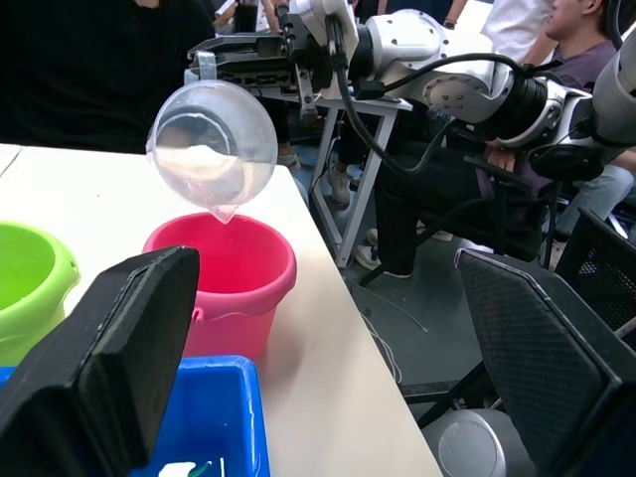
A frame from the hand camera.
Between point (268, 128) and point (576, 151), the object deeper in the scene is point (576, 151).
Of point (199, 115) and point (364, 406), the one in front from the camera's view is point (199, 115).
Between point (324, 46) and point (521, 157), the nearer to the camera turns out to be point (324, 46).
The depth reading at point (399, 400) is 32.6 cm.
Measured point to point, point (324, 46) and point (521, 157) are 22.1 cm apart.
